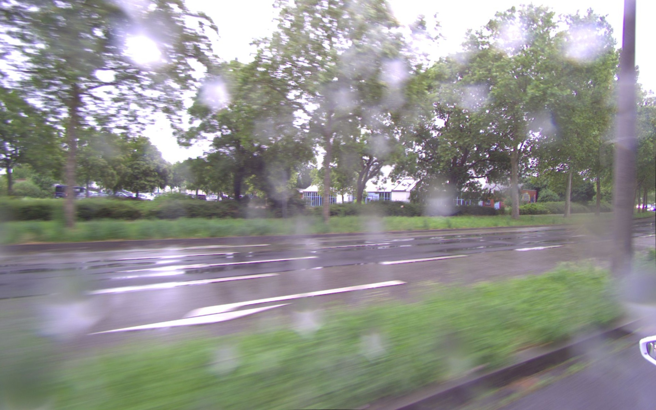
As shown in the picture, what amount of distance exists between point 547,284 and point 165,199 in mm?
24259

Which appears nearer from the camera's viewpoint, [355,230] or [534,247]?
[534,247]

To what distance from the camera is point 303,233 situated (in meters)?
15.6

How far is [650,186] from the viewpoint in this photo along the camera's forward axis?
2894 inches

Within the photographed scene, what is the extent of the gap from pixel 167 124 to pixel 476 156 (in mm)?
33742

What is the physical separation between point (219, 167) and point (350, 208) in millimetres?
11315

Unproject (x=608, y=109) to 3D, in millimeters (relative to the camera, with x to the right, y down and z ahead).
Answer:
(4441, -1510, 5375)

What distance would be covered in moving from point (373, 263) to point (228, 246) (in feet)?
25.7

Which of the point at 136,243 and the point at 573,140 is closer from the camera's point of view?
the point at 136,243

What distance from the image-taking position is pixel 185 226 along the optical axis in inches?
527

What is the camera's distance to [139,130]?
15.1 m

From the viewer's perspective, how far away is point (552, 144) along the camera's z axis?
35.1 m

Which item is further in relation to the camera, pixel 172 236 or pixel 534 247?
pixel 172 236

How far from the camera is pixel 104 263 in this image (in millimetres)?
11935

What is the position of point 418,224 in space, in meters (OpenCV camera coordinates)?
(5.29, 0.97, 20.20)

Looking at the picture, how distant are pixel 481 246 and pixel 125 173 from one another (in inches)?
1790

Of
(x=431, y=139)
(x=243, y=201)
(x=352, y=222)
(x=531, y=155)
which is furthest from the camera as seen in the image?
(x=431, y=139)

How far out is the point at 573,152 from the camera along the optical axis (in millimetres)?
30850

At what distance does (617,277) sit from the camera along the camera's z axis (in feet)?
18.3

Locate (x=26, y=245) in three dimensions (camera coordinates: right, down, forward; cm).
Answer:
(-972, 115, 1076)

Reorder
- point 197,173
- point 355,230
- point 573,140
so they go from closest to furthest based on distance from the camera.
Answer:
point 355,230, point 197,173, point 573,140

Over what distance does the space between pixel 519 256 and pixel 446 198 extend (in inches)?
1292

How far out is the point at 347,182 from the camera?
42490 mm
